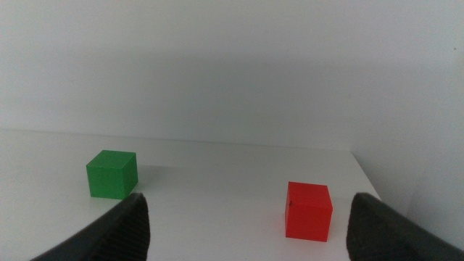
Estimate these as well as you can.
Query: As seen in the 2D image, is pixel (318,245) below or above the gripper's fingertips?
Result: below
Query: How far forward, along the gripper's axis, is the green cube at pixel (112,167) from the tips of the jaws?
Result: 302 millimetres
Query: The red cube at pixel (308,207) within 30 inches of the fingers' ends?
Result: yes
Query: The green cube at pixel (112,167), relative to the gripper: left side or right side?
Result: left
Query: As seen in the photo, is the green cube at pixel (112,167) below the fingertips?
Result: no
